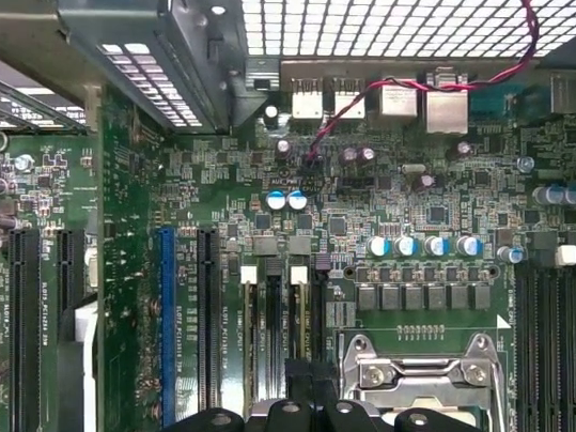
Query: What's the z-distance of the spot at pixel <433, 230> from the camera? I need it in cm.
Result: 19.4 cm.
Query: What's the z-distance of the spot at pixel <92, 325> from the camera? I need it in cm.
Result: 12.2 cm.
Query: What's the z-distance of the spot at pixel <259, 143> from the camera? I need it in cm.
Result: 19.2 cm.
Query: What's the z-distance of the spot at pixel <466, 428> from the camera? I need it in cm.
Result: 10.3 cm.
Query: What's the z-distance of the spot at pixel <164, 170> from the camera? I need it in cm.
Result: 19.1 cm.
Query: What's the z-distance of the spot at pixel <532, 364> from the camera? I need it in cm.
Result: 19.3 cm.
